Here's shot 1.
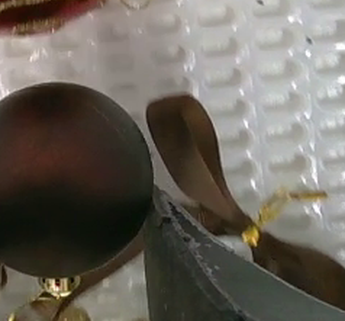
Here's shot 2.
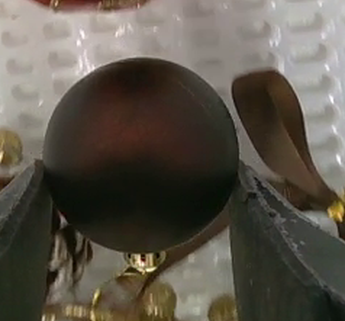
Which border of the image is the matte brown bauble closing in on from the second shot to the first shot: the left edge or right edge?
left edge
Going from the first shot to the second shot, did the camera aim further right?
no
